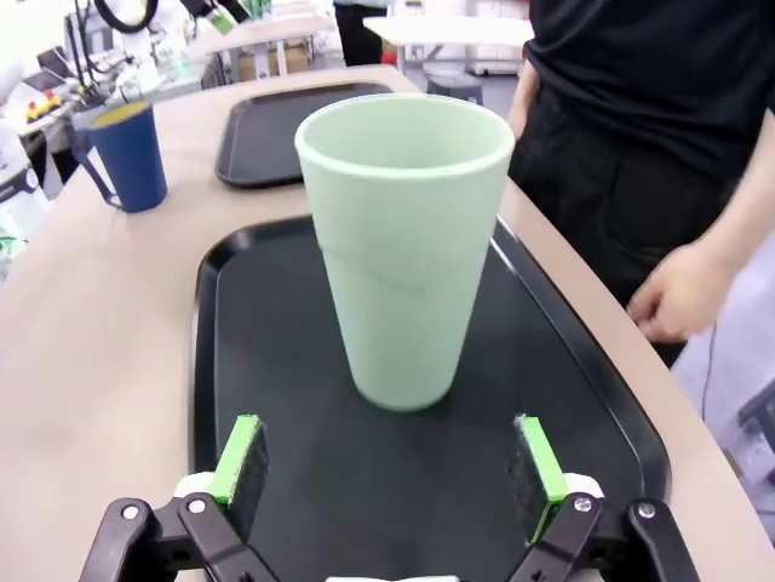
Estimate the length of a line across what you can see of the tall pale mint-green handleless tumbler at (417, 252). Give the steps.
Real size ≈ 7.3 cm
Opposite edges: (315, 227), (481, 269)
Size in the image = sqrt((481 - 315)^2 + (269 - 227)^2) = 171 px
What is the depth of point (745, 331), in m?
1.420
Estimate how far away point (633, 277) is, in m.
0.431
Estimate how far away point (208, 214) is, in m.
0.433
